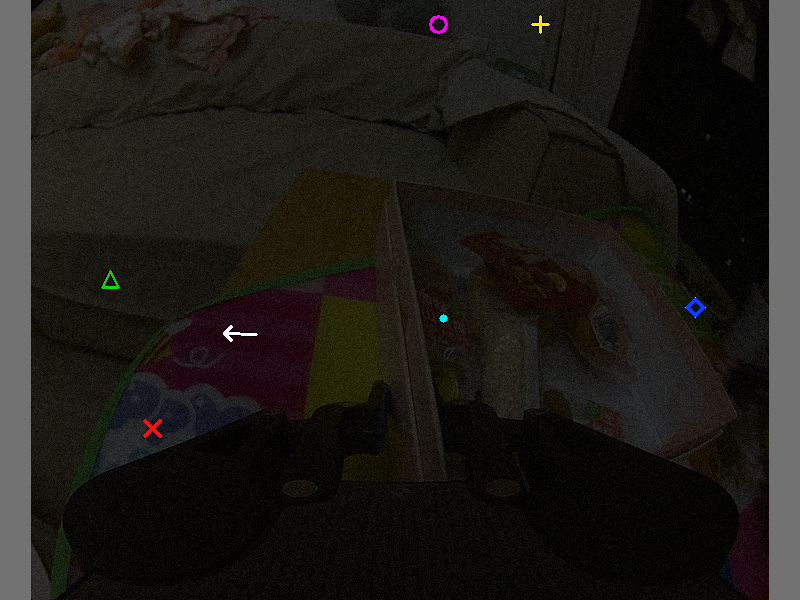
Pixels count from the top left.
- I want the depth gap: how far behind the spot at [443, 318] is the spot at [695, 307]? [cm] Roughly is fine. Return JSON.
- {"answer_cm": 17}
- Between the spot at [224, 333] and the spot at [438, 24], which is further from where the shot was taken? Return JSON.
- {"answer": "spot at [438, 24]"}
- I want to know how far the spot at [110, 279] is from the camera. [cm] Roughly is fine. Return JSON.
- {"answer_cm": 42}
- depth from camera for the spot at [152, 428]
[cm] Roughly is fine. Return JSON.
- {"answer_cm": 13}
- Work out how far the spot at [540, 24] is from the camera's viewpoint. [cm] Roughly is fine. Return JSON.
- {"answer_cm": 82}
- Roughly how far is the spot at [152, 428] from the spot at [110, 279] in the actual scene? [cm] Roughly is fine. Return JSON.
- {"answer_cm": 48}
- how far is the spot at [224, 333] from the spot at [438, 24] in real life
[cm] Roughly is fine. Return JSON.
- {"answer_cm": 115}
